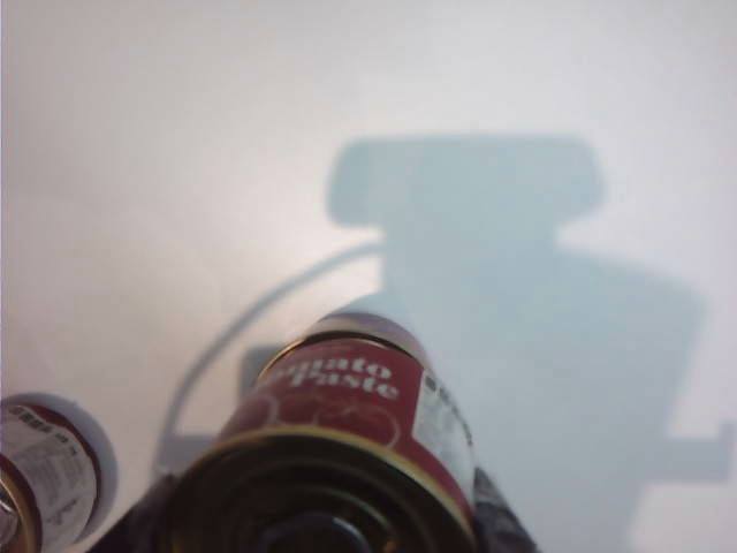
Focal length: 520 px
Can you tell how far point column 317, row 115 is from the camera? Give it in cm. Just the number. 16.7
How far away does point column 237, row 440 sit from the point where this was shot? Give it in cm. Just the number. 8.4
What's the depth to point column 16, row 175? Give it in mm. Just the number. 172
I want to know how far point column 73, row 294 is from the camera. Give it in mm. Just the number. 175
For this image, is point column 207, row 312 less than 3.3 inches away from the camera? no
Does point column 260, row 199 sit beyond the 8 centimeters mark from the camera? yes
